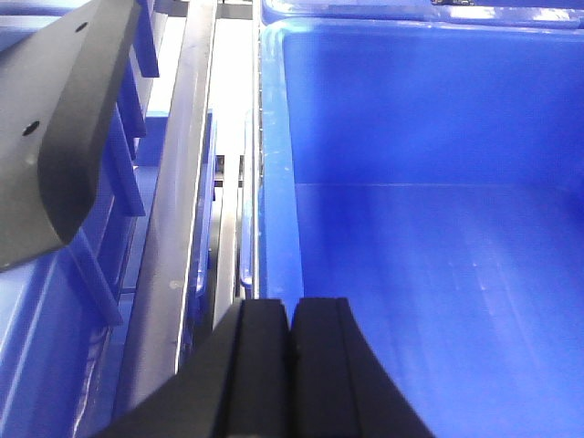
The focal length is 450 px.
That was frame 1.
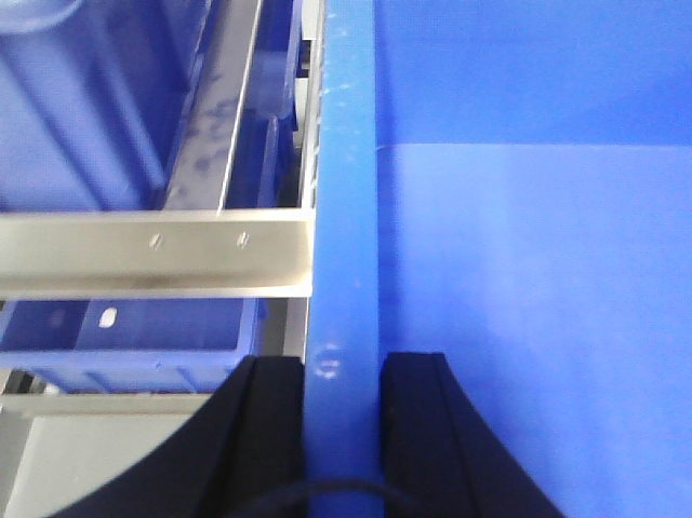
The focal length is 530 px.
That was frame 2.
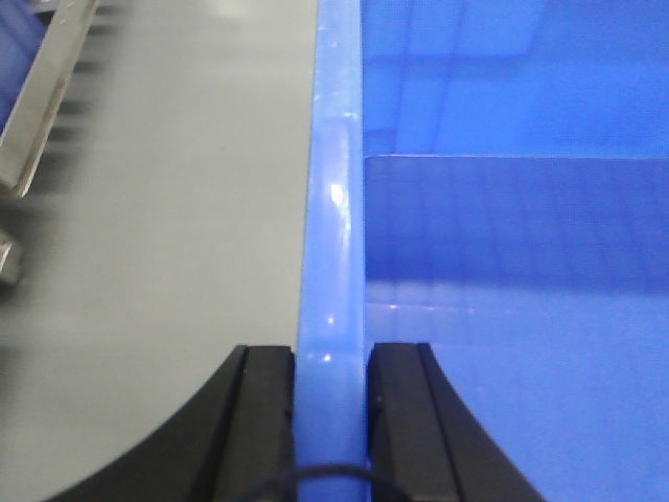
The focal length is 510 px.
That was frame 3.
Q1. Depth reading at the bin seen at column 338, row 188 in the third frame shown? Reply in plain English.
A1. 10.9 cm, roughly.

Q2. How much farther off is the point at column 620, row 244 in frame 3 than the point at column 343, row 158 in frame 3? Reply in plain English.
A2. 21.3 cm more distance.

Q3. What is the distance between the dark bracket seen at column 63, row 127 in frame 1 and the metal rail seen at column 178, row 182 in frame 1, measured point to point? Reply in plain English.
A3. Close to 17.5 cm.

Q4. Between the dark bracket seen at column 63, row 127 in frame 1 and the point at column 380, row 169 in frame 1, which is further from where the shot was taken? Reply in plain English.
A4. That's the point at column 380, row 169 in frame 1.

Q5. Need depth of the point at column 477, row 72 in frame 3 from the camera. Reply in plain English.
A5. It's roughly 28.2 cm from the lens.

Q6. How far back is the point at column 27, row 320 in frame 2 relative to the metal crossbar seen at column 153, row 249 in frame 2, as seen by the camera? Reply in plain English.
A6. That's about 39.8 cm.

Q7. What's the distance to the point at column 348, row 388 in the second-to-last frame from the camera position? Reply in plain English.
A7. 10.2 cm from the camera.

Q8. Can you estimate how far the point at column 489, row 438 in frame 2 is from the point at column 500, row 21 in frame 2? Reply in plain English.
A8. Close to 24.0 cm.

